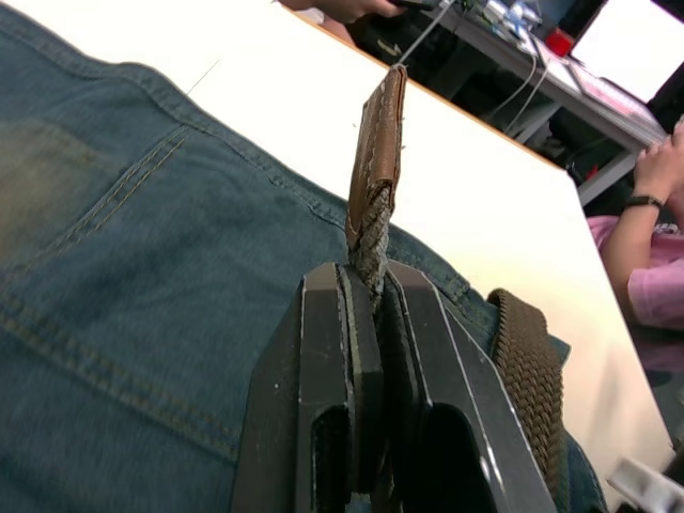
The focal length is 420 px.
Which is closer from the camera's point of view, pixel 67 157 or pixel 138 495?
pixel 138 495

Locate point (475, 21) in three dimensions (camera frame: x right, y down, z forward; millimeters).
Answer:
(330, -569, 1012)

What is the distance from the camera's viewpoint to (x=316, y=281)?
0.078 m

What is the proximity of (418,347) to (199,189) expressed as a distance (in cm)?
19.7

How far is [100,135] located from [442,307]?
9.06 inches

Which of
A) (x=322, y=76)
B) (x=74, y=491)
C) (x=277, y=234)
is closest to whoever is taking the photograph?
(x=74, y=491)

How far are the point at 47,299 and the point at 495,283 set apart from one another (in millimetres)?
271

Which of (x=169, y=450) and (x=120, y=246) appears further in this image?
(x=120, y=246)

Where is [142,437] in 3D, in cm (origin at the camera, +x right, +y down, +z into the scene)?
(-7.1, 6.6, 15.0)

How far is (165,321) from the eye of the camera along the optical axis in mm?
181

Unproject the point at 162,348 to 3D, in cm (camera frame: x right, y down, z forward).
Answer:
(-7.3, 3.9, 17.3)

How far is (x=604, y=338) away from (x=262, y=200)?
0.280m

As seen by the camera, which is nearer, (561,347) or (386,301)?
(386,301)

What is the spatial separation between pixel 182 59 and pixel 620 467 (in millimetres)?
411

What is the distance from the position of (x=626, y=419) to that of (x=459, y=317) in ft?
0.465

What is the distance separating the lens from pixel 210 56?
351mm

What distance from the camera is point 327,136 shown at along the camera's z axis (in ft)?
1.124

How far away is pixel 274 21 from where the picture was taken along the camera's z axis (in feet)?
1.481

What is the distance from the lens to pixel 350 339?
0.213 feet

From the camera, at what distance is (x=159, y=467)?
0.481 feet

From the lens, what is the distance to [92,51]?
0.957 feet

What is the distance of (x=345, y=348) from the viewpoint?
0.209 ft

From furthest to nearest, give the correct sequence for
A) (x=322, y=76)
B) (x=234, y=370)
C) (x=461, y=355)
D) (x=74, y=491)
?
(x=322, y=76) > (x=234, y=370) > (x=74, y=491) > (x=461, y=355)
